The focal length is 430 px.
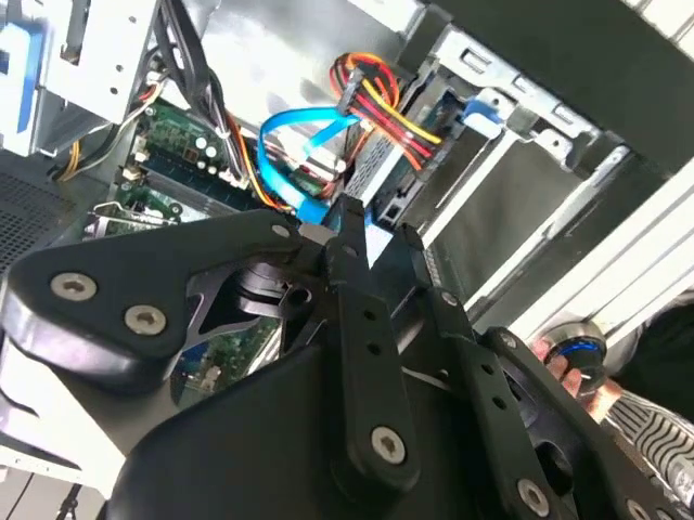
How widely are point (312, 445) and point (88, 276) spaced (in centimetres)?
4.5

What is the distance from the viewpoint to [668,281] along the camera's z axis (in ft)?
1.443

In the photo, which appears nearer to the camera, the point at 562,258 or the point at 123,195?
the point at 562,258

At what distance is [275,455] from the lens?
62mm

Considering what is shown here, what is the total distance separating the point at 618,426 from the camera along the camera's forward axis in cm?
82.9

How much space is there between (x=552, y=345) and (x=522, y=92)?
14.91 inches

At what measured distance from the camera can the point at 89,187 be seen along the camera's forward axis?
1.167ft

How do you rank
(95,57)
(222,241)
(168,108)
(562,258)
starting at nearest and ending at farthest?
(222,241) → (95,57) → (562,258) → (168,108)

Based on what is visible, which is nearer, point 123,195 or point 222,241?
point 222,241

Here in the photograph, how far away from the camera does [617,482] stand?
8.1 cm

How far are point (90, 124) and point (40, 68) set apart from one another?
2.47 inches

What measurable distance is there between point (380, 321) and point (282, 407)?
2.9 centimetres

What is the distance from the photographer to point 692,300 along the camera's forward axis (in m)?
0.718

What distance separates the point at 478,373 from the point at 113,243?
7.6 cm

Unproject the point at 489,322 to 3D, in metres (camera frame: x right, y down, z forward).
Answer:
(0.079, 0.035, 0.235)

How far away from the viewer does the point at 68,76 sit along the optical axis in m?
0.173

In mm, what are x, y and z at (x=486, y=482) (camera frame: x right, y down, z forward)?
(23, 36, 68)

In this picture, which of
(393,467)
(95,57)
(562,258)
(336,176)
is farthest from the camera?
(336,176)

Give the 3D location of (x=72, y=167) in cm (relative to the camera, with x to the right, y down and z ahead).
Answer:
(-21.1, -7.0, 32.9)

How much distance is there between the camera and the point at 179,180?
12.84 inches

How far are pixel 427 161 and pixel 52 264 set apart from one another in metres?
0.161

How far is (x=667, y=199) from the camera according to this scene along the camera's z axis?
0.388 m

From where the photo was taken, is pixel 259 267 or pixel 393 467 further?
pixel 259 267
